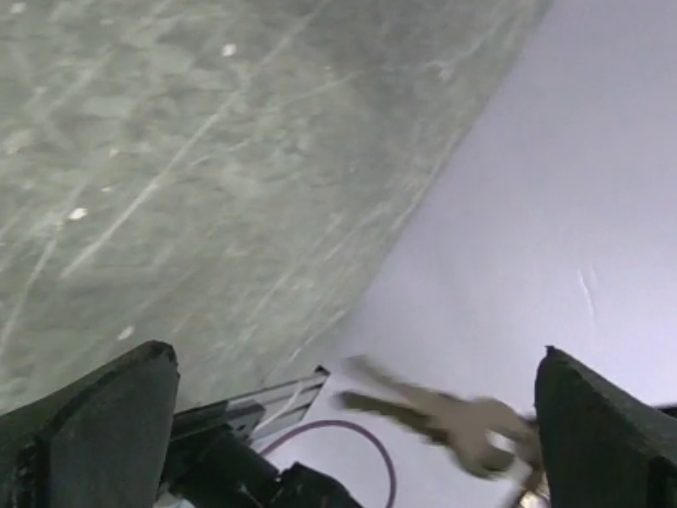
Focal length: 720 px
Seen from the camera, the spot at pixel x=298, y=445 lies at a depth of 86.6 cm.
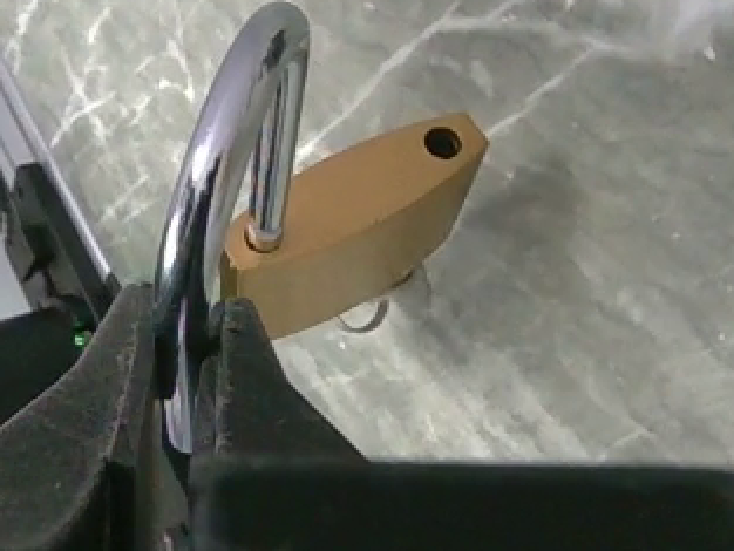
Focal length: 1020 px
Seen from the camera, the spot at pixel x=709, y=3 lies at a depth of 18.6 cm.
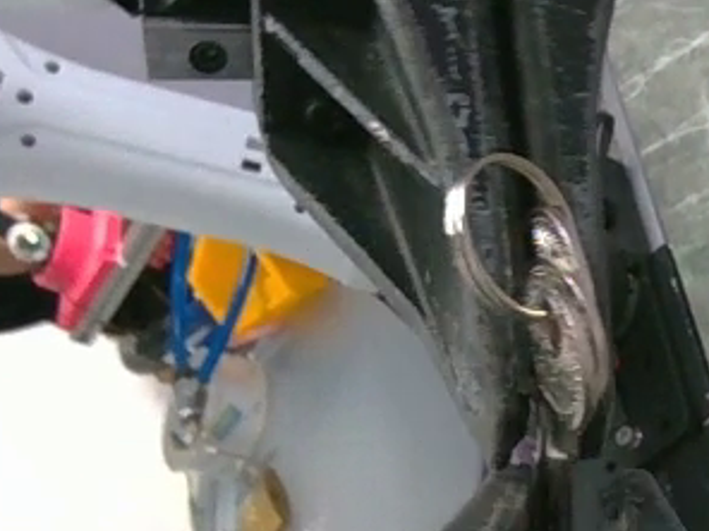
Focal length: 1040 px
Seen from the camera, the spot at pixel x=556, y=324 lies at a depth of 12.7 cm.
